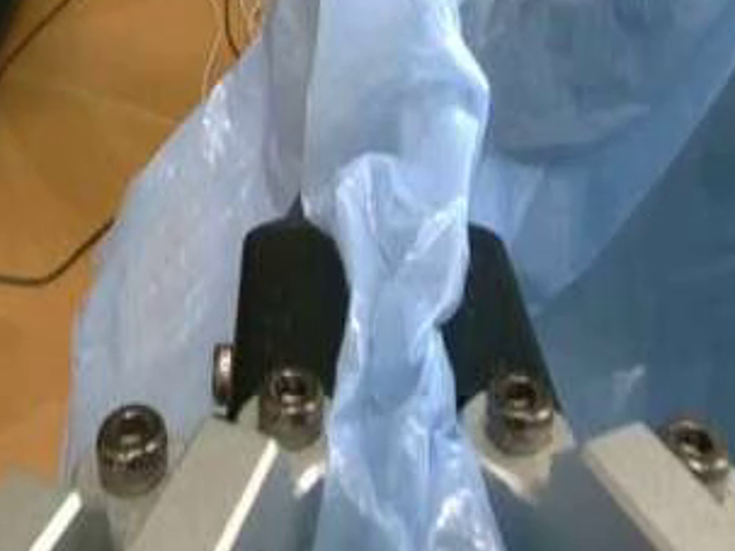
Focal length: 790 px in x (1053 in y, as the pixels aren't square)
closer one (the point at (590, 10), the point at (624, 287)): The point at (590, 10)
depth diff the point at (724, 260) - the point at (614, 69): 0.033 m
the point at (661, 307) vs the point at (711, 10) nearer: The point at (711, 10)
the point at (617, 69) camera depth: 0.173 m
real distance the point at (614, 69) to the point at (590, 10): 0.015 m
